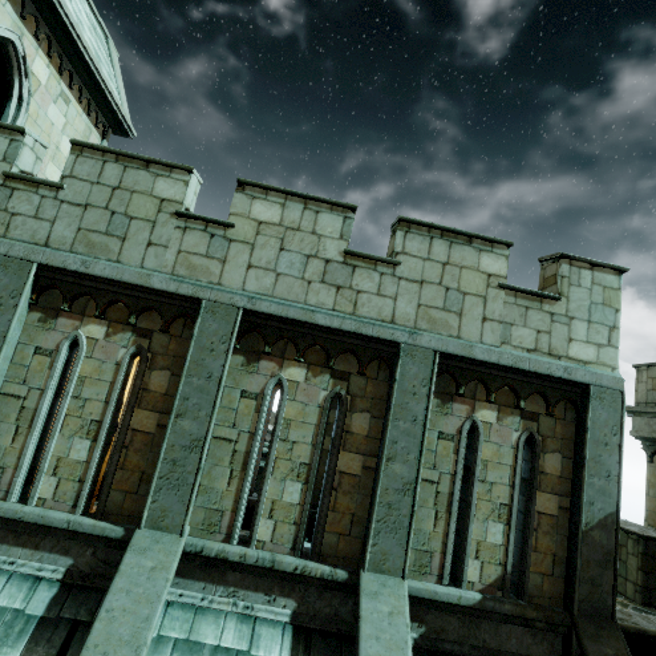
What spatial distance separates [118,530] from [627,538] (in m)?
11.4

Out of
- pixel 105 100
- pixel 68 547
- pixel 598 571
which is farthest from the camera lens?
pixel 105 100

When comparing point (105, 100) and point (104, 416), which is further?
point (105, 100)

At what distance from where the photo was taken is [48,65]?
34.6 feet

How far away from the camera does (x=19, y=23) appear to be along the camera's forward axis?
30.5 ft

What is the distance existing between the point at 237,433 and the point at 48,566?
3.05 metres

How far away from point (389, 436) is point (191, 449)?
116 inches

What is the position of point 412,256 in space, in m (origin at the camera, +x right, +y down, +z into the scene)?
(1.41, -1.21, 7.13)

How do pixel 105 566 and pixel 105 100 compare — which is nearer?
pixel 105 566

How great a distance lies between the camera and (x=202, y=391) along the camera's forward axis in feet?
20.9

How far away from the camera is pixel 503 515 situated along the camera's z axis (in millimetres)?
6791

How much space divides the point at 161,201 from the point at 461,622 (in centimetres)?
792

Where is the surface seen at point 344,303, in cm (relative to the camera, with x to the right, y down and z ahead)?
(26, -41, 687)

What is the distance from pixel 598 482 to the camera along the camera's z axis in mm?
6781

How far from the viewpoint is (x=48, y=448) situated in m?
6.19

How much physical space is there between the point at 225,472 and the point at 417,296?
4084 millimetres

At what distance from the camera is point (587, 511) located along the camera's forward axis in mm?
6686

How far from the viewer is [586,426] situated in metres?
6.91

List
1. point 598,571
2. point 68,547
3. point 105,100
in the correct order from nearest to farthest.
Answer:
point 68,547
point 598,571
point 105,100

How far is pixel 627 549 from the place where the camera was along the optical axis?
10.6m

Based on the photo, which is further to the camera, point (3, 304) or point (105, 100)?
point (105, 100)

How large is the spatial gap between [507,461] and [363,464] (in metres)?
2.35

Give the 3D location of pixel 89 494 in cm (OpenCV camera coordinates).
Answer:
(-346, 240, 619)
